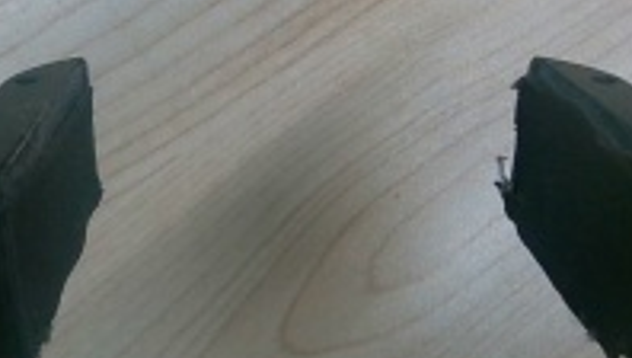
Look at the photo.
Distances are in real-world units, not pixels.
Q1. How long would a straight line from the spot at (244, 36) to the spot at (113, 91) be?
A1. 1.2 inches

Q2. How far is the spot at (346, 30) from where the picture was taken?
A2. 5.7 inches

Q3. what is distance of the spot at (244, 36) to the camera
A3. 5.7 inches

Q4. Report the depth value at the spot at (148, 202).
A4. 5.6 inches

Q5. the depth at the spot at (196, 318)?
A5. 5.6 inches

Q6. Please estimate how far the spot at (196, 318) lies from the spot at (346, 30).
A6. 2.7 inches

